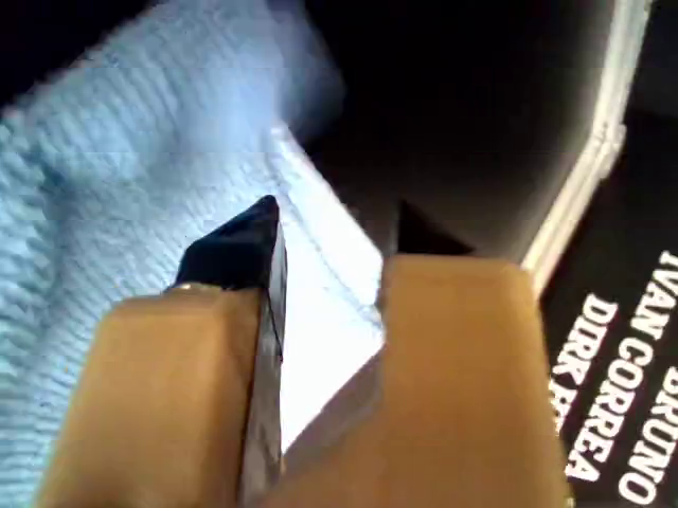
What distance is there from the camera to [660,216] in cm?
76.9

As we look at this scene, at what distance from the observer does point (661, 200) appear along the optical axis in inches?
30.47

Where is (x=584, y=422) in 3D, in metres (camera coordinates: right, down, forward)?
(0.312, 0.194, 0.699)

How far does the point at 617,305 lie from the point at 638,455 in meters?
0.198

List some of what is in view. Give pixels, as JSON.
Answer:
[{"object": "cloth", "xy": [128, 202]}]

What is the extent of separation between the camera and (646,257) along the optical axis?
756 mm

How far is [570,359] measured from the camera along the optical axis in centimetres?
72.8

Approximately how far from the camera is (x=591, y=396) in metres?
0.709

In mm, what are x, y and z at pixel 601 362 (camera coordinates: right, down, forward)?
(344, 118, 722)

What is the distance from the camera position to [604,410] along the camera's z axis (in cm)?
70.1

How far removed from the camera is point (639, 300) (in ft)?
2.428

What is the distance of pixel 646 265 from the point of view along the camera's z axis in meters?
0.753
